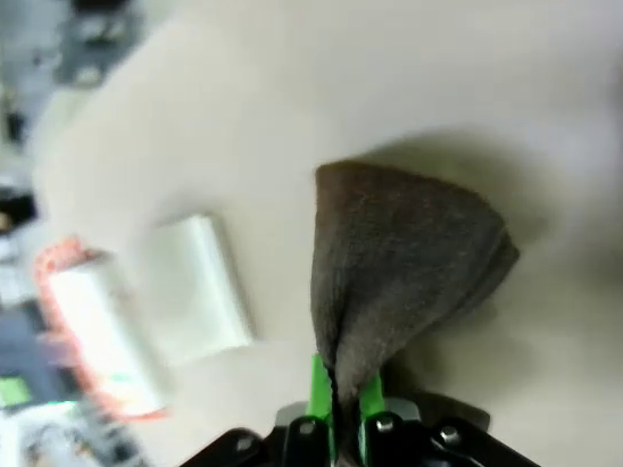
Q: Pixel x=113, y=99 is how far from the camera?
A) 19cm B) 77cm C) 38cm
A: C
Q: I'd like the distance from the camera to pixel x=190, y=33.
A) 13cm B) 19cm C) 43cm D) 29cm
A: D
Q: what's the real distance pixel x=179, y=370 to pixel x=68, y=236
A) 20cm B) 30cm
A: B
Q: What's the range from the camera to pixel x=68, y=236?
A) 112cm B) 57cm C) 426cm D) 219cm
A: B
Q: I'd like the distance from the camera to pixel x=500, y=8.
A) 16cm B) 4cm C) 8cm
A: A
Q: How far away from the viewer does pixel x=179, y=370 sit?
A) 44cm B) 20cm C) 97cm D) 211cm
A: A
